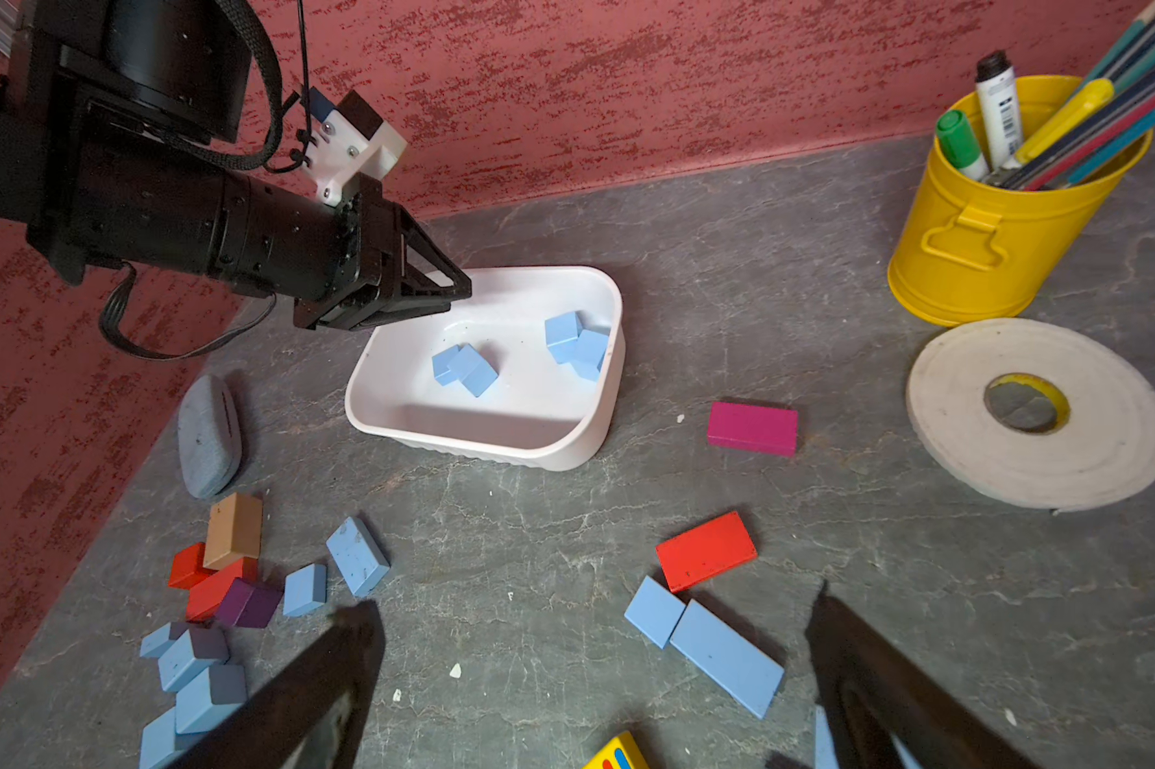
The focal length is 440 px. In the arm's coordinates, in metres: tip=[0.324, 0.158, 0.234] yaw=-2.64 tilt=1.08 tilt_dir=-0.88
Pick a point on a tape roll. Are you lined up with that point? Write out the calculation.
Tape roll: pixel (1085, 439)
Spot straight below the gripper: (705, 670)
Gap right in the image ~ 0.234 m
Gap up in the image ~ 0.109 m
Image right, in the arm's axes = (cos(yaw), sin(yaw)) = (cos(-2.64), sin(-2.64)) = (-0.877, -0.481)
Image up, in the arm's axes = (-sin(yaw), cos(yaw)) = (0.481, -0.877)
Move = gap right * image right + gap up * image up = 0.234 * (-0.877, -0.481) + 0.109 * (0.481, -0.877) = (-0.153, -0.208) m
New position = tip + move = (0.324, 0.158) + (-0.153, -0.208) = (0.171, -0.050) m
Distance to move = sqrt((-0.153)**2 + (-0.208)**2) = 0.258 m
Lined up (within 0.02 m)? 0.258 >= 0.02, so no
